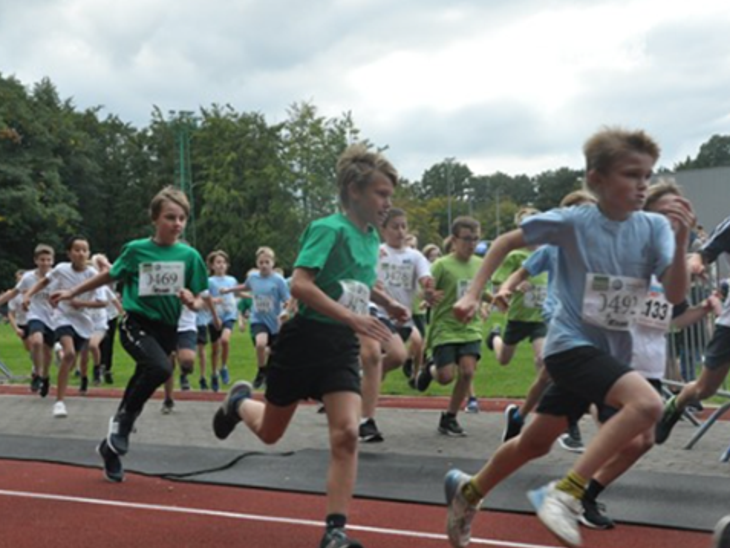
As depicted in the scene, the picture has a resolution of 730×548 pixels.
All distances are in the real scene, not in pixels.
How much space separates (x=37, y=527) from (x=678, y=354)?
21.1 ft

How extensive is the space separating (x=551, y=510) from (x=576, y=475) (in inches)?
7.6

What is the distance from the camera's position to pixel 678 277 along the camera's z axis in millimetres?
4631

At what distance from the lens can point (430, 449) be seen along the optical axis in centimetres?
835

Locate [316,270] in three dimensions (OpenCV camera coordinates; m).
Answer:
(-0.23, -0.02, 4.82)

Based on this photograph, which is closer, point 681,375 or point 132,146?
point 681,375

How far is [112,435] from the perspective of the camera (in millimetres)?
6991

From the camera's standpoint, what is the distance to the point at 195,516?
5.89 metres

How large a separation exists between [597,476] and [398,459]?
2.46 meters

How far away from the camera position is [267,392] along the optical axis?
527cm

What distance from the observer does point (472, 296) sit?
458 cm

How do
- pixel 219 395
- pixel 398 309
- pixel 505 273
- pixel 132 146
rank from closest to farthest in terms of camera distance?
pixel 398 309 → pixel 505 273 → pixel 219 395 → pixel 132 146

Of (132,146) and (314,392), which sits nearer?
(314,392)

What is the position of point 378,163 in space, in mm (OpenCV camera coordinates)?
(66, -531, 5033)

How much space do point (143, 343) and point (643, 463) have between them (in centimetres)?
365

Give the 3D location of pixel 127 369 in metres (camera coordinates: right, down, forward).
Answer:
(-4.43, 1.79, 19.49)

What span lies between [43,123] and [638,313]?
6314cm

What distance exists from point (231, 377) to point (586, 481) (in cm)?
1321

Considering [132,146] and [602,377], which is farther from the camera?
[132,146]

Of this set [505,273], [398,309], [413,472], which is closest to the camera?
[398,309]

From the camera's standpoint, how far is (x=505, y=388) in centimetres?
1380

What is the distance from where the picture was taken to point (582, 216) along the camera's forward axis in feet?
15.2

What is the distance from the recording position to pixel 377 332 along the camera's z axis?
4.59m
